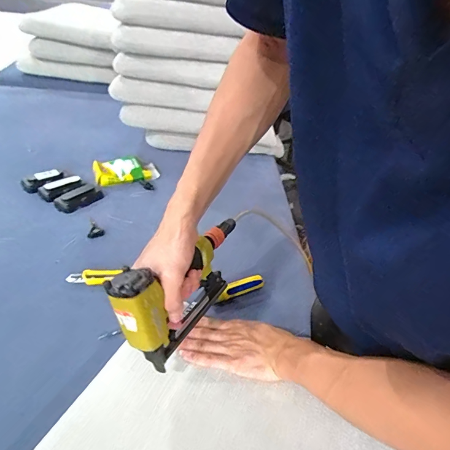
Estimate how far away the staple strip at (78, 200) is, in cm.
84.3
